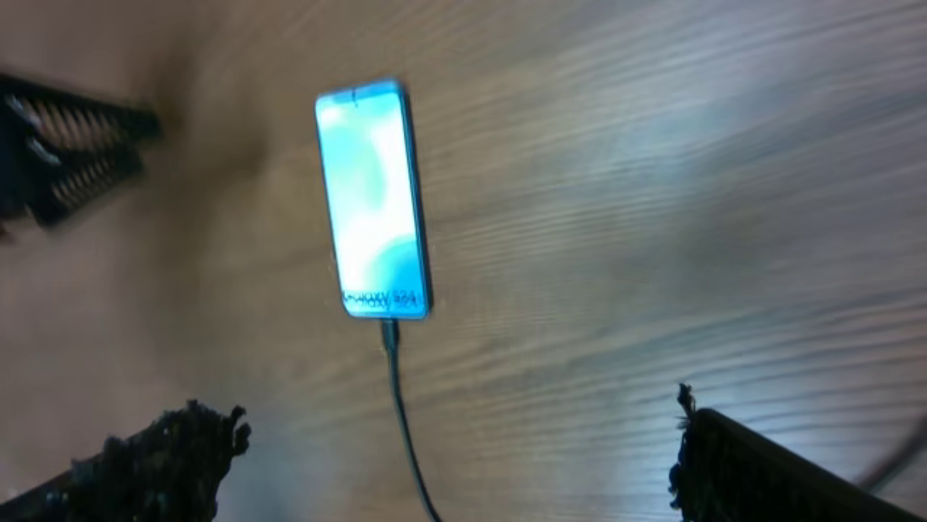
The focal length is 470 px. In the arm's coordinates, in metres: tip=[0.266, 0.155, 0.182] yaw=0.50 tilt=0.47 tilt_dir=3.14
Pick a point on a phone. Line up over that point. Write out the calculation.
Phone: at (362, 113)
Where the gripper would land: (602, 255)
Gap right in the picture ≈ -0.162 m
Gap up in the picture ≈ 0.084 m
Picture right, in the arm's axes = (cos(yaw), sin(yaw)) = (cos(0.50), sin(0.50)) = (0.878, 0.479)
Picture up, in the arm's axes = (-sin(yaw), cos(yaw)) = (-0.479, 0.878)
Move = gap right × picture right + gap up × picture up = -0.162 × (0.878, 0.479) + 0.084 × (-0.479, 0.878) = (-0.182, -0.004) m
Goal = tip + move = (0.266, 0.155) + (-0.182, -0.004) = (0.084, 0.151) m
Distance to move = √((-0.182)² + (-0.004)²) = 0.182 m
Lined up before moving (within 0.02 m)? 0.182 ≥ 0.02, so no
